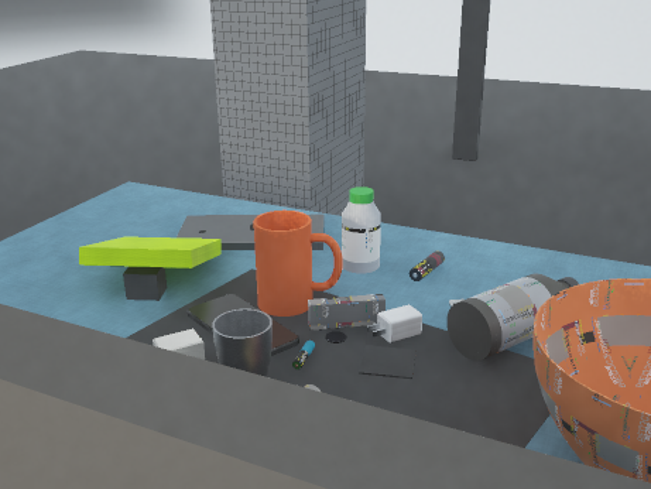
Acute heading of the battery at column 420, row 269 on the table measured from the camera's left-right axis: 56°
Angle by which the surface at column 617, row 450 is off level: 72°
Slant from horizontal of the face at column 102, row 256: 71°
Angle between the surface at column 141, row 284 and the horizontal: 90°
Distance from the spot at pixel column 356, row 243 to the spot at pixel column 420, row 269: 3.4 in
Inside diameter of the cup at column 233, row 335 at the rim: 2.1 in
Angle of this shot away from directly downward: 66°
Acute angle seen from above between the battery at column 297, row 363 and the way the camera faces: 18°
